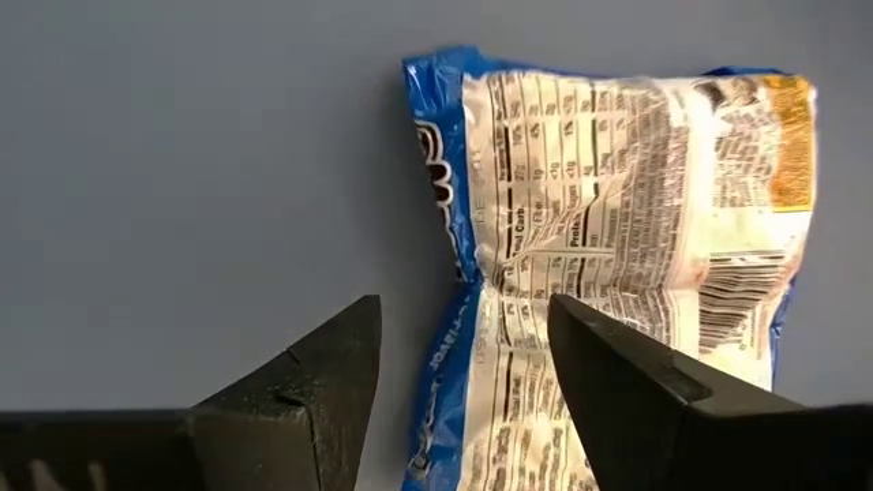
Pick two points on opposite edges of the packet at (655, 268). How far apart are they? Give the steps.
Actual span: about 9.4 cm
Opposite edges: (456, 268), (796, 269)
Span in the image = sqrt((796 - 456)^2 + (269 - 268)^2) = 340 px
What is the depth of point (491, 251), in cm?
11.4
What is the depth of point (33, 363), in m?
0.121
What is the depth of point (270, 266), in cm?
12.8
